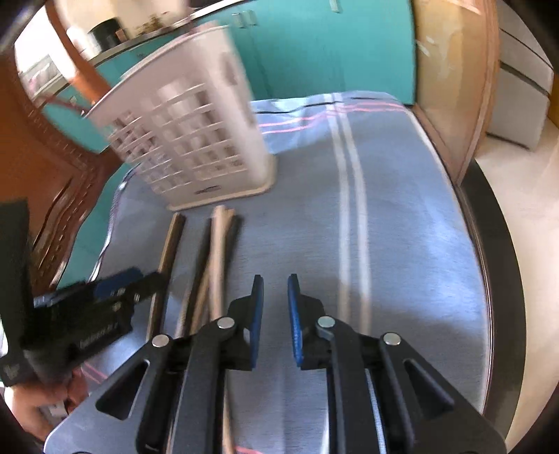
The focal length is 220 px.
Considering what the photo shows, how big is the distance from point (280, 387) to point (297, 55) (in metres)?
1.24

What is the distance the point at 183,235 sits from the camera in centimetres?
20.6

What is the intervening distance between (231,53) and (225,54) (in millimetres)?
16

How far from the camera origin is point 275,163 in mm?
224

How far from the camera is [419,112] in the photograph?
0.85 m

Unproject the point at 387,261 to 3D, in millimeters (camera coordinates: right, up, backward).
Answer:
(75, -23, -127)

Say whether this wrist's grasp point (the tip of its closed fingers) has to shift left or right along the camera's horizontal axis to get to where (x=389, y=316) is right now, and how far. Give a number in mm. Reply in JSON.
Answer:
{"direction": "right", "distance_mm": 67}

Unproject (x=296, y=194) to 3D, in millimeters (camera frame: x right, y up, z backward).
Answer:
(19, 29, -190)

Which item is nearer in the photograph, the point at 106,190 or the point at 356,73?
the point at 106,190

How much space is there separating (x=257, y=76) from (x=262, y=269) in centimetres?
121.3

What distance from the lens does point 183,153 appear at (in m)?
0.18

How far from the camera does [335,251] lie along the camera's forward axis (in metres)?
0.15

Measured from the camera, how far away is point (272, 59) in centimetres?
88.4

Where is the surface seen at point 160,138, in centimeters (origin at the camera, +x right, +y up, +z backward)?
(-10.2, 7.9, -16.0)

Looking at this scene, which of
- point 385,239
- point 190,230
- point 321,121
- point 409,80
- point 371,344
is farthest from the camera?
point 409,80

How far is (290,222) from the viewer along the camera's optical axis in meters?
0.17

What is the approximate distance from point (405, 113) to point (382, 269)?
0.687 ft

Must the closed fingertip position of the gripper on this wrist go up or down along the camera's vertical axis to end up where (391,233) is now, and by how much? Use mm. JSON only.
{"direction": "up", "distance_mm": 32}

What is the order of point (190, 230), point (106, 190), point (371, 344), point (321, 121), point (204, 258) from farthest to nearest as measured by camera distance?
point (106, 190) → point (321, 121) → point (190, 230) → point (204, 258) → point (371, 344)

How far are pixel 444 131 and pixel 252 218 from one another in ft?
3.19

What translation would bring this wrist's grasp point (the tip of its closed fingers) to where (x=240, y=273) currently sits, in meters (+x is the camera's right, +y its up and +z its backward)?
(-0.029, 0.000, -0.034)

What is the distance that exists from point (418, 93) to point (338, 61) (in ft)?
1.56

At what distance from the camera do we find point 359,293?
123mm

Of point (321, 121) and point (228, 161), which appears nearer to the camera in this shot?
point (228, 161)

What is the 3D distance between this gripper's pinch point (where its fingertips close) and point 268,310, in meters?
0.02

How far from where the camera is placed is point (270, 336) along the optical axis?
0.421 ft
